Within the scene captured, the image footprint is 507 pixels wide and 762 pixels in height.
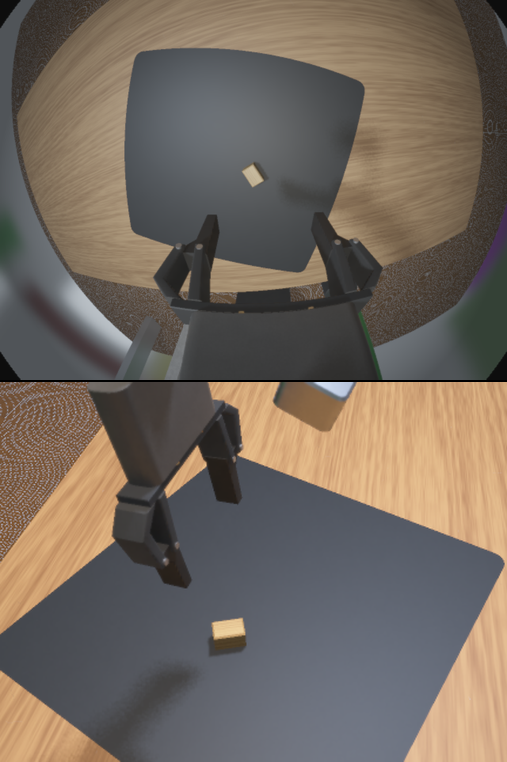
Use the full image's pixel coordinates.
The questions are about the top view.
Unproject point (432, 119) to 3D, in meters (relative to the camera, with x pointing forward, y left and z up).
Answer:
(0.240, -0.370, 0.147)

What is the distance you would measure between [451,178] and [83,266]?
4.197 feet

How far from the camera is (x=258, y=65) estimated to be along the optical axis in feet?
0.816

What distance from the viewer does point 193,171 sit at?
0.320 metres

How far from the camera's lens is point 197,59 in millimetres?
249

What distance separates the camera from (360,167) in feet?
0.969

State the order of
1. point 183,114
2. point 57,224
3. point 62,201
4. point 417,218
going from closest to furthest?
point 183,114, point 417,218, point 62,201, point 57,224

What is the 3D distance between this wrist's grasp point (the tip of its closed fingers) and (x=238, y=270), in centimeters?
29.0

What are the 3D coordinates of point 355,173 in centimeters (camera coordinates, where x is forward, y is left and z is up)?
(30.0, -18.2, 2.9)

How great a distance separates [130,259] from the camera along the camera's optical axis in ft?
1.416

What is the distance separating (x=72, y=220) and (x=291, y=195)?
0.685 m

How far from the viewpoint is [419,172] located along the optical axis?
0.934 ft

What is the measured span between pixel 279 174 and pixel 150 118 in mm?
255

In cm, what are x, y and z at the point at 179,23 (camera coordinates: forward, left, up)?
(22.0, 13.2, 29.8)

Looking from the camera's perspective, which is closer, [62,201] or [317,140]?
[317,140]

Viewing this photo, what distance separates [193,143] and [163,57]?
0.174 metres

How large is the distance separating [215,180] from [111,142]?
0.829 feet

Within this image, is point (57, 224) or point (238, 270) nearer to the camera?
point (238, 270)

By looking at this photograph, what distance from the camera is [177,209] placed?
352 millimetres

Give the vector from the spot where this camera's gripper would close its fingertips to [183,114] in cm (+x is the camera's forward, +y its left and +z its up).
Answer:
(12.6, 13.2, 15.8)

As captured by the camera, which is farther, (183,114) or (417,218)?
(417,218)

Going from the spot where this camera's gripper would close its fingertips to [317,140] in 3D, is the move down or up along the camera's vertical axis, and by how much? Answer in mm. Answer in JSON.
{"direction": "up", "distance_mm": 110}

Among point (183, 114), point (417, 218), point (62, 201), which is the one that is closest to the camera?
point (183, 114)

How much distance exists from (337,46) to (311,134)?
166 mm

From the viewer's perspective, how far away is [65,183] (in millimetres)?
363

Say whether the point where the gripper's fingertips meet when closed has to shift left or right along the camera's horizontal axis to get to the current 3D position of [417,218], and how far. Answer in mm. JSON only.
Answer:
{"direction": "right", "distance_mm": 382}

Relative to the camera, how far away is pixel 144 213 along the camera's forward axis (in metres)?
0.364
